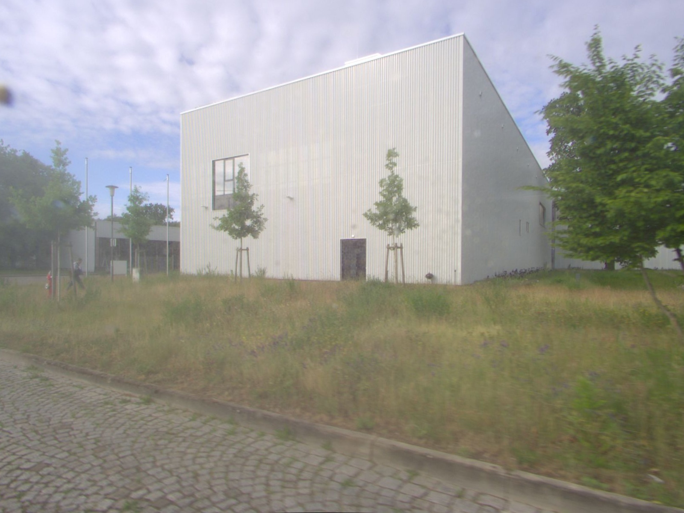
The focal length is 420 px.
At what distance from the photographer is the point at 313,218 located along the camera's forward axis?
99.9ft

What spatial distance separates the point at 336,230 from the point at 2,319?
21.6 metres

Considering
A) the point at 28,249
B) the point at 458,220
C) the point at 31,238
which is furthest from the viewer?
the point at 28,249

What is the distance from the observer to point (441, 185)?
25.8 meters

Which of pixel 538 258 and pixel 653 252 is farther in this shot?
pixel 538 258

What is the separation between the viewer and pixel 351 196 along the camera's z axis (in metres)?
28.9

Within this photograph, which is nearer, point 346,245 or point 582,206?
point 582,206

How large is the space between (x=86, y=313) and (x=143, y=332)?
3614 mm

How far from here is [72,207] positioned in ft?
43.7

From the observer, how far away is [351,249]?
3117cm

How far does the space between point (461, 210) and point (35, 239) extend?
43712 mm

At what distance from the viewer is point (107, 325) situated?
8687 millimetres

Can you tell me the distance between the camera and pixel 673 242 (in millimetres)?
5975

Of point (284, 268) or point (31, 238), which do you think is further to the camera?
point (31, 238)

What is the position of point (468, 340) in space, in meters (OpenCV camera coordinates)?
(2.07, 1.33, 7.01)

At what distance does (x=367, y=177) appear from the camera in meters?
28.3

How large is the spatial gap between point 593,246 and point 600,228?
29 cm

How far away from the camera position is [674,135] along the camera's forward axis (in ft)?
19.7

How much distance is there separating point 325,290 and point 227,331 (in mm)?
9608

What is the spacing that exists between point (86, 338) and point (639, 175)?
949 centimetres

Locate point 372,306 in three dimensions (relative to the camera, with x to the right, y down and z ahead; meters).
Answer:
(0.72, 1.13, 9.89)

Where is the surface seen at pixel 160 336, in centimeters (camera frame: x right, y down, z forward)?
(-343, 144, 772)

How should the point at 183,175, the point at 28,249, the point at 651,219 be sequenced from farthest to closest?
the point at 28,249
the point at 183,175
the point at 651,219
